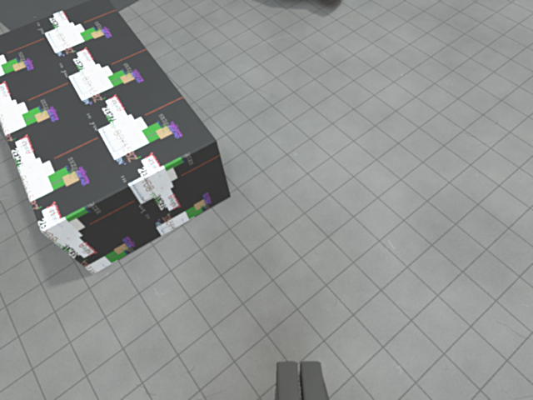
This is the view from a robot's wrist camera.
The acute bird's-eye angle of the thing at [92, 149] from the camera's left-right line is 57°.
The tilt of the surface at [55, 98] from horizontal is 0°.
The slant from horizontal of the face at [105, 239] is 90°.
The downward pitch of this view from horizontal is 59°.
